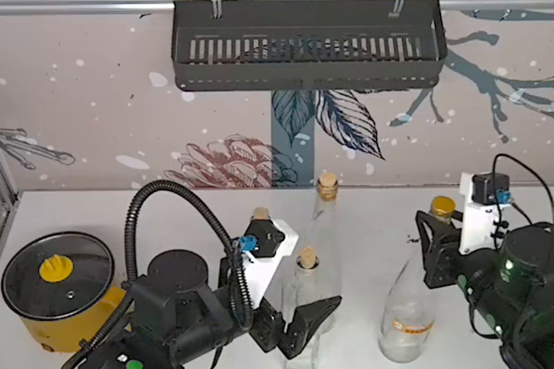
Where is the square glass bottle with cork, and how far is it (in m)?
(261, 225), 0.608 m
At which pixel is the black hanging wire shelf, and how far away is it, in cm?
(213, 50), 94.9 cm
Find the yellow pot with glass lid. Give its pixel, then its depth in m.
(61, 290), 0.924 m
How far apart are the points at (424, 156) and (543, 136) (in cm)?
22.7
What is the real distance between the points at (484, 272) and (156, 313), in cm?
35.8
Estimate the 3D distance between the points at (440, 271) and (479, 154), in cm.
59.7
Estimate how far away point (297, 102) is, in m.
1.13
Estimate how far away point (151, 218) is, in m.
0.54
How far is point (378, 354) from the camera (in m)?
1.00
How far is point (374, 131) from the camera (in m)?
1.19
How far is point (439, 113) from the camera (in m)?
1.15
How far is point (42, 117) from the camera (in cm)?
112.7
